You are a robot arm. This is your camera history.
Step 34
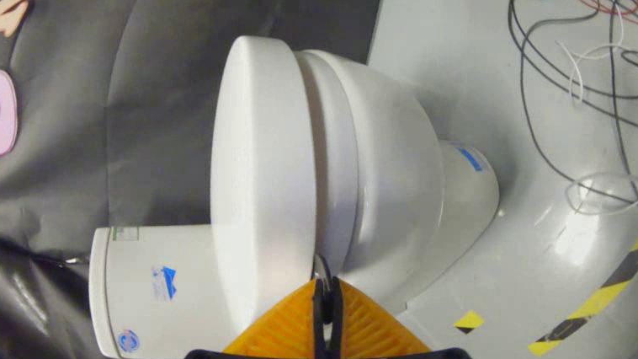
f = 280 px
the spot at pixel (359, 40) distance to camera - 569 millimetres.
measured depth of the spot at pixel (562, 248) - 197 millimetres.
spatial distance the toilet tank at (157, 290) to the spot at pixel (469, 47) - 655 millimetres.
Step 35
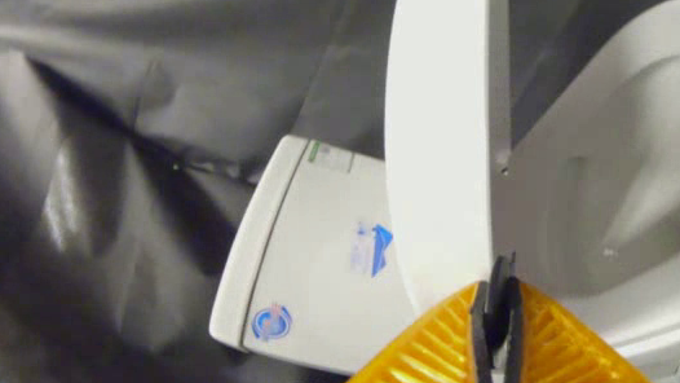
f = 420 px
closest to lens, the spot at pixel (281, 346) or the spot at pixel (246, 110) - The spot at pixel (281, 346).
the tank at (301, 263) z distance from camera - 475 millimetres.
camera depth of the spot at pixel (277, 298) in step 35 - 457 millimetres.
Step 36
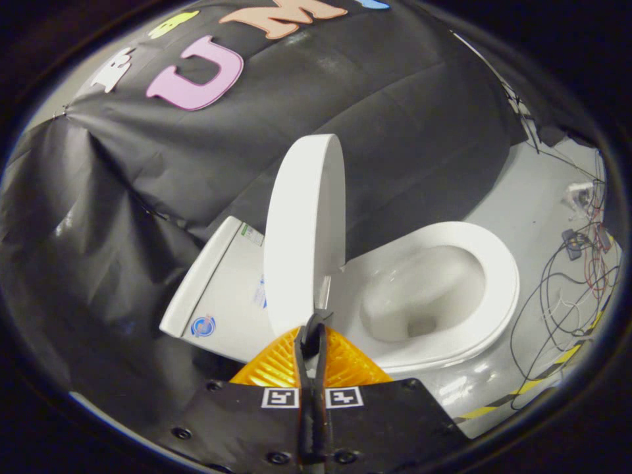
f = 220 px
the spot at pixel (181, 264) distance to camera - 432 millimetres.
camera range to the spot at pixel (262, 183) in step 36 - 567 millimetres.
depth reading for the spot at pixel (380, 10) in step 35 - 549 millimetres.
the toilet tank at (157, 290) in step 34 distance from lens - 374 millimetres.
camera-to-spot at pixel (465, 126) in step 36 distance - 463 millimetres.
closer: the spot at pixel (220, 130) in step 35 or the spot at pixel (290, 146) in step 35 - The spot at pixel (290, 146) in step 35.
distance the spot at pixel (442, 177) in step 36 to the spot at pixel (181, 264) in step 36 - 761 millimetres.
